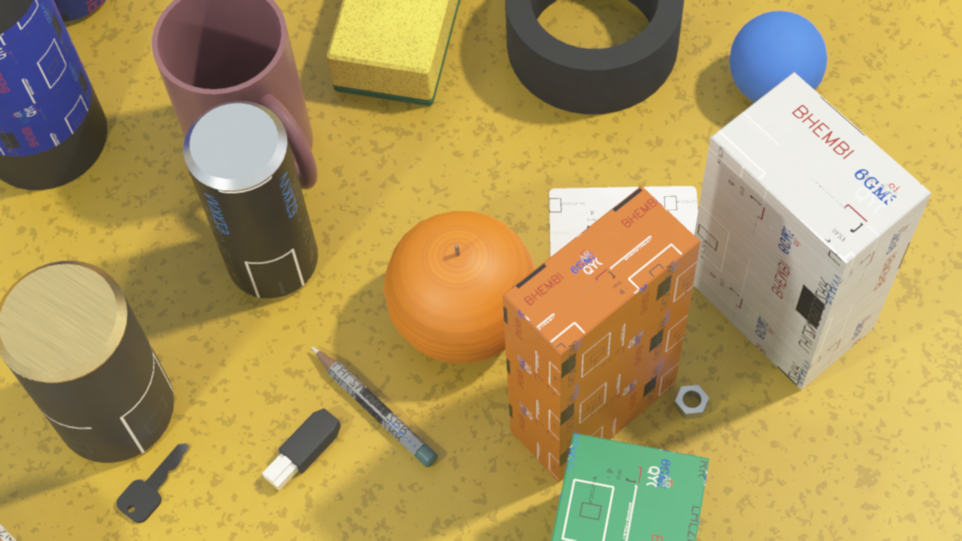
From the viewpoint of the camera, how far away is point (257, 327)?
930mm

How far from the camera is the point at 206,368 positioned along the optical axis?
0.920 metres

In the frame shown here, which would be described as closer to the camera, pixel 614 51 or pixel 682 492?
pixel 682 492

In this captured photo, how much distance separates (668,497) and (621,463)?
0.092 ft

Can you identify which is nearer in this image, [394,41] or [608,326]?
[608,326]

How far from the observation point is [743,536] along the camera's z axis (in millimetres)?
865

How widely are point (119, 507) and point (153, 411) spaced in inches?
2.24

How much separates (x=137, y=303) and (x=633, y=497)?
0.323m

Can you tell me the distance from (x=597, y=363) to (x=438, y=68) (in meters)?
0.282

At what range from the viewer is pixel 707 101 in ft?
3.238

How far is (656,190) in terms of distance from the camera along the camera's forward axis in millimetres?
960

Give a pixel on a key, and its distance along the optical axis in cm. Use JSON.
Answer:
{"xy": [149, 488], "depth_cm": 88.6}

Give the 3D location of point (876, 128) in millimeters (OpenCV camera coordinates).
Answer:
(235, -84, 974)

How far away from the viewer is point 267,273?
2.969ft

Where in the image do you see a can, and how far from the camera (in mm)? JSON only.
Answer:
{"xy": [252, 197], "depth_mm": 831}

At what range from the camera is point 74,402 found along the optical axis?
32.04 inches

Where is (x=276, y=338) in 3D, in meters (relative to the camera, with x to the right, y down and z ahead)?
(-0.115, 0.038, 0.927)

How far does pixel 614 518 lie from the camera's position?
783 mm
